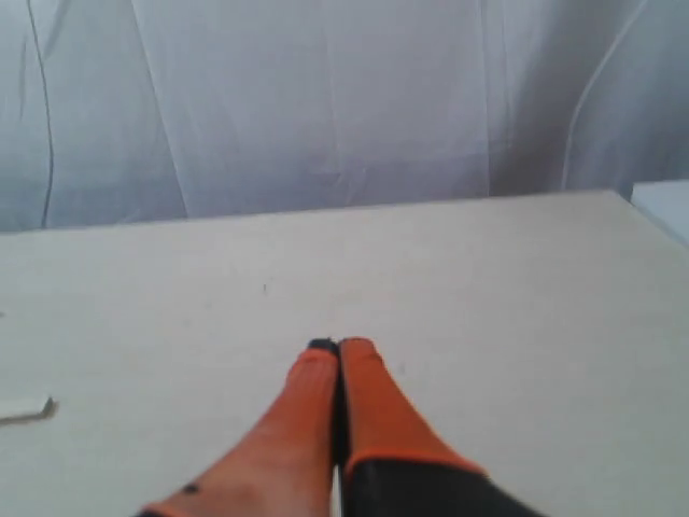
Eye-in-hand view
1. Compute the depth of the point at [634, 44] in camera coordinates. A rough figure will do.
68 cm.
2. distance from camera to the point at [264, 478]? A rough figure will do.
7 cm.
3. Work out how far the point at [408, 234] is from the camera's viewpoint. A rough figure will do.
62 cm.
4. Find the distance between the point at [306, 203] and the camera. A rough figure will do.
80 cm.
5. The point at [17, 47] is less than 100 cm from camera, true? Return a boolean.
True
6. Checking: how far is the point at [158, 436] from my camera right now? A rough figure will do.
38 cm.
